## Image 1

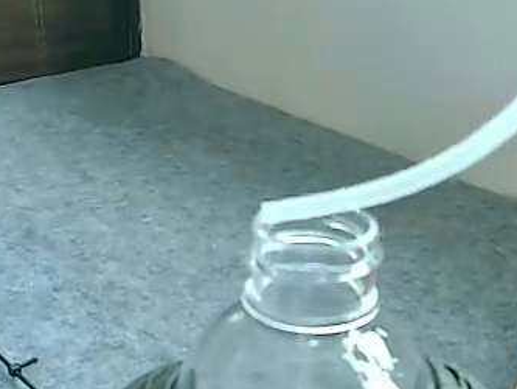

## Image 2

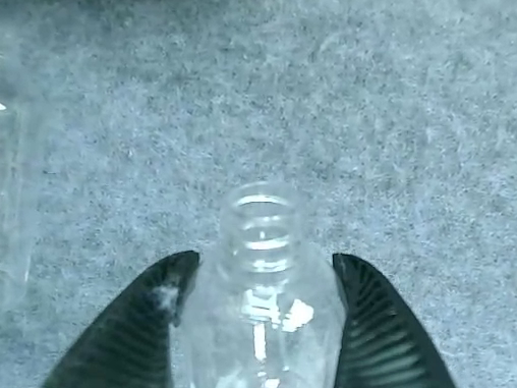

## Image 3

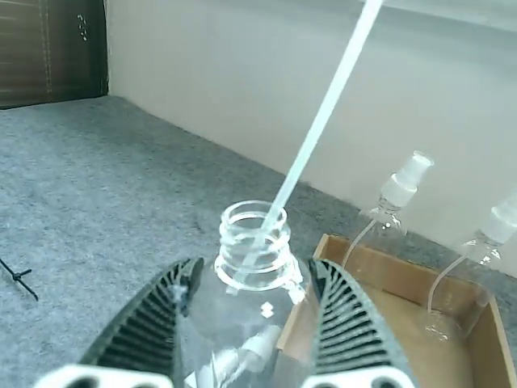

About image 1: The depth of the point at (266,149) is 57.8 centimeters.
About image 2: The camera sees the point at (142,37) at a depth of 18.2 centimeters.
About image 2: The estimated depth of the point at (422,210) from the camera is 20.3 centimeters.
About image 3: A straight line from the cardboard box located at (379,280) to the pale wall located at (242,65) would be 35.6 centimeters long.
